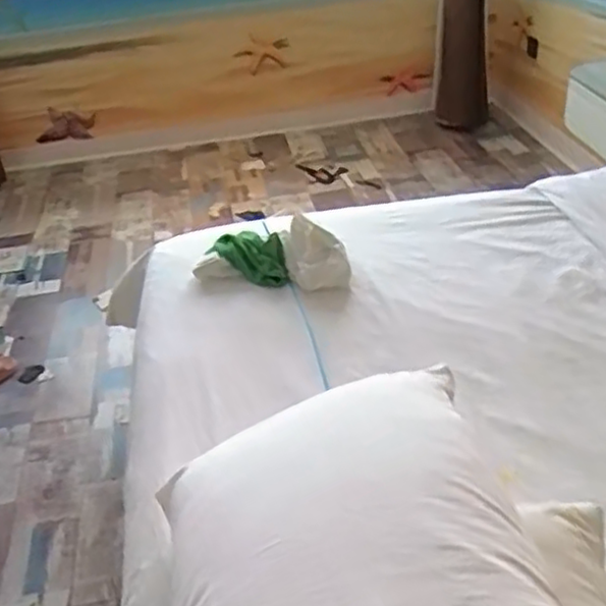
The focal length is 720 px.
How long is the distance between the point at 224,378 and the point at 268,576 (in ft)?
2.263

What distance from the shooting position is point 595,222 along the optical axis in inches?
61.28

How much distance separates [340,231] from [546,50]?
158.7 cm

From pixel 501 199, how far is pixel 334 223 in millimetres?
391

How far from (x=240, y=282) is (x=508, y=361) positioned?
54.2cm

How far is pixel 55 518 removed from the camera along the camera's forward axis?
1.575 metres

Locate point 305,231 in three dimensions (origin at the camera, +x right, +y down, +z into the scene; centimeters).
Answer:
(0.4, -14.9, 149.1)

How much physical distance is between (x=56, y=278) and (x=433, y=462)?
1.880 meters

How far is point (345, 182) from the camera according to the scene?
2728mm

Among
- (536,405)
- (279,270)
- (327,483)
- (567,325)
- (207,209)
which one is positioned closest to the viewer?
(327,483)

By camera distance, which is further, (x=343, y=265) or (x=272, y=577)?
(x=343, y=265)

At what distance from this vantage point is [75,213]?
2707 millimetres

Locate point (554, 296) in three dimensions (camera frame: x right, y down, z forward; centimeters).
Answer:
(46.8, -1.3, 137.9)

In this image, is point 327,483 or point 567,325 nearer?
point 327,483

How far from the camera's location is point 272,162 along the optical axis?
2.867 m

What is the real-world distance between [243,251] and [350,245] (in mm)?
232

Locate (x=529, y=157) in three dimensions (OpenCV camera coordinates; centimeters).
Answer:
(81.8, -53.1, 264.4)

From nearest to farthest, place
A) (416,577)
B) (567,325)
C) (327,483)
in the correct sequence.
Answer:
(416,577) → (327,483) → (567,325)

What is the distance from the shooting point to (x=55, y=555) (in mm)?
1515

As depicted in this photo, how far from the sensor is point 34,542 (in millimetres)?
1525

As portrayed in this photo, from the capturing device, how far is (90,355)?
6.587ft

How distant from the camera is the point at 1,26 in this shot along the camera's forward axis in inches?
96.79

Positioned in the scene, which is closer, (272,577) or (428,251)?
(272,577)
